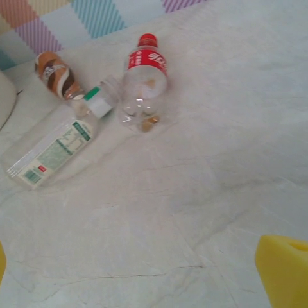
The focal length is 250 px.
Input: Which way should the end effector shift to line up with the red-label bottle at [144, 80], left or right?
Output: The answer is right.
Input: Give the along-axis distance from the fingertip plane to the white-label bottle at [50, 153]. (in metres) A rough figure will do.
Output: It's 0.24 metres.
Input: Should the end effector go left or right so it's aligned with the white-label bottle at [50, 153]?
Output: Left for the white-label bottle at [50, 153].
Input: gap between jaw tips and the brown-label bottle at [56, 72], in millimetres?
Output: 401 millimetres in a straight line.
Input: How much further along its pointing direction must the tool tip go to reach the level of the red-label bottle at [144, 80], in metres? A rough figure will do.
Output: About 0.25 metres.
